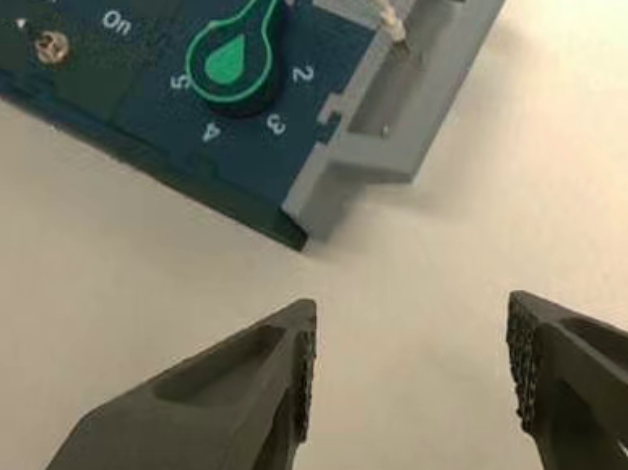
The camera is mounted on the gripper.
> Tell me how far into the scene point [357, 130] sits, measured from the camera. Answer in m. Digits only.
0.333
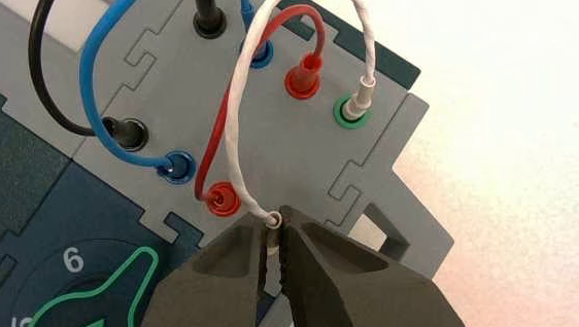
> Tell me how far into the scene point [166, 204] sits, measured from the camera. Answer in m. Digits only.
0.171
